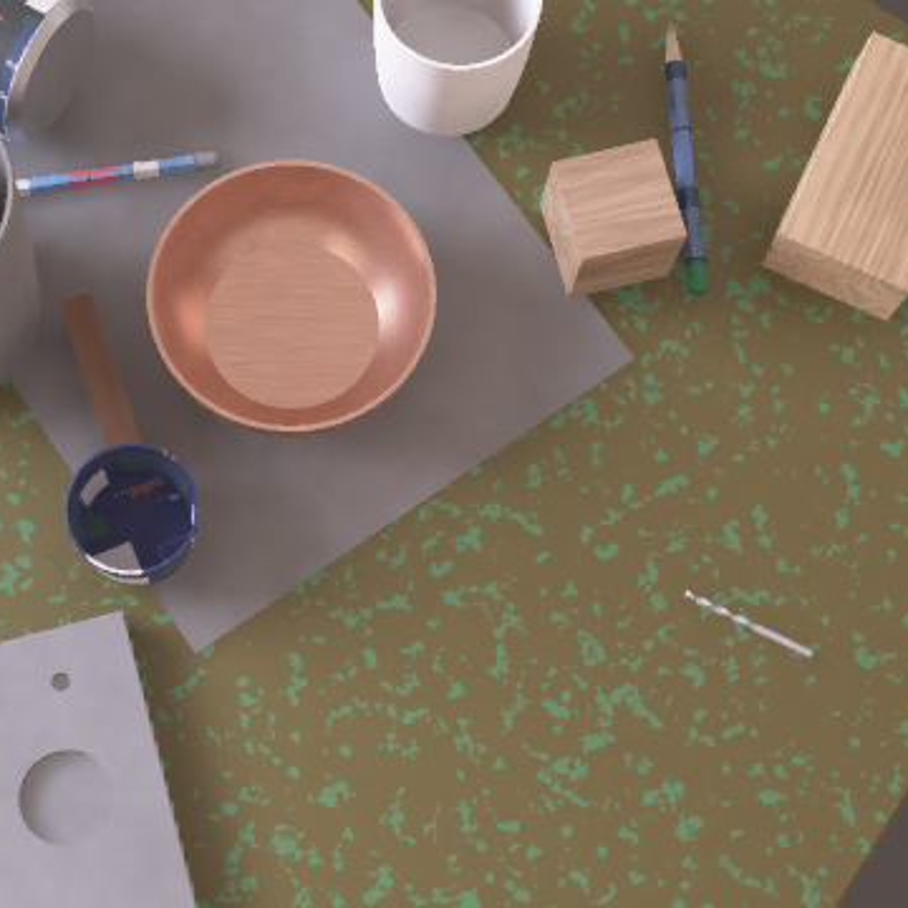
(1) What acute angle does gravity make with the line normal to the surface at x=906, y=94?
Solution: 0°.
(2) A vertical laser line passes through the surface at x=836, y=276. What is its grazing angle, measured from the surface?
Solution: 0°.
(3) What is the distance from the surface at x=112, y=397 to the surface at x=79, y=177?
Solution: 4.1 in.
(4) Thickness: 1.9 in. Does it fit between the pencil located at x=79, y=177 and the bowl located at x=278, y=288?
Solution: No.
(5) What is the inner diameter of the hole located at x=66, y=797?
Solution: 1.4 in.
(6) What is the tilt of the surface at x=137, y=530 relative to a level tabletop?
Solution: 0°.
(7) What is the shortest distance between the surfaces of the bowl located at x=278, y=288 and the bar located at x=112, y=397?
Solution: 0.8 in.
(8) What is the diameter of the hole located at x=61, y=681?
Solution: 0.3 in.
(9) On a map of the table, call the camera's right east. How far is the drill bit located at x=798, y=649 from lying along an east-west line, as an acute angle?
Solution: 26°.
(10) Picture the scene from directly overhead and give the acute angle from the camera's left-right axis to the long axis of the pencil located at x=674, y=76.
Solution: 86°.
